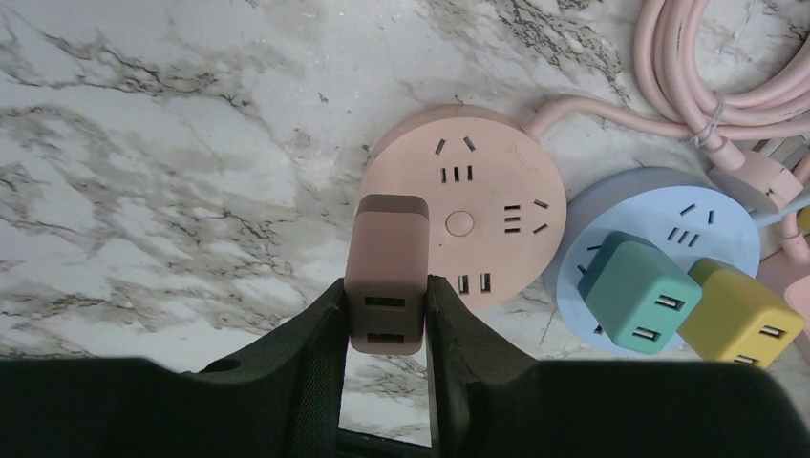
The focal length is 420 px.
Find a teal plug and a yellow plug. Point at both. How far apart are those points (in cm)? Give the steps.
Teal plug: pixel (639, 293), depth ~ 17.7 cm
Yellow plug: pixel (740, 328), depth ~ 18.3 cm
Gap across the image ~ 5.2 cm
Depth gap = 18.3 - 17.7 = 0.6 cm
Straight-line distance = sqrt(gap across the image**2 + depth gap**2) = sqrt(5.2**2 + 0.6**2) = 5.2 cm
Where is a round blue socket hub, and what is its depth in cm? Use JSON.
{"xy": [650, 202], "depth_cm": 20.4}
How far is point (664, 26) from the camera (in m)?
0.183
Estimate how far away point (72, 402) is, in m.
0.032
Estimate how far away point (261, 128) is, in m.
0.220
